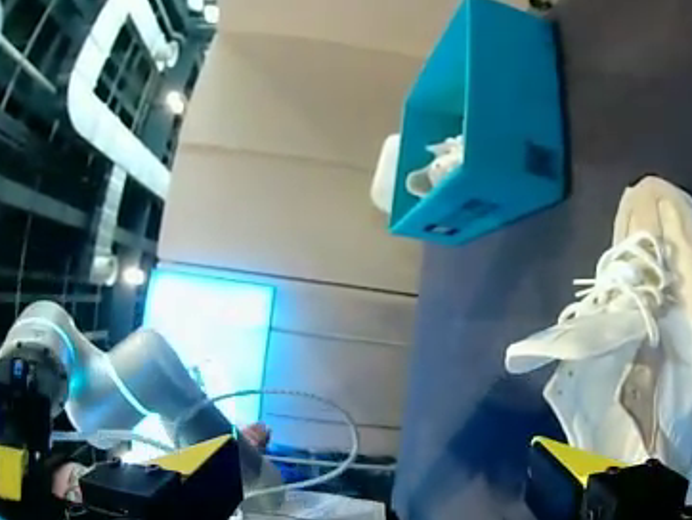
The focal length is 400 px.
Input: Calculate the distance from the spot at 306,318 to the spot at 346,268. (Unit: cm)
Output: 32.9 cm.
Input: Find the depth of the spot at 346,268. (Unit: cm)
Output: 208.8 cm.
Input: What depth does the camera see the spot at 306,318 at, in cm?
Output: 203.6 cm.
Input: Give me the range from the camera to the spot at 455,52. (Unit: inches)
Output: 23.9 in.
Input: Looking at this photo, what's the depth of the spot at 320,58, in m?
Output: 2.160 m.
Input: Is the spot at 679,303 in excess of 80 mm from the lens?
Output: Yes.
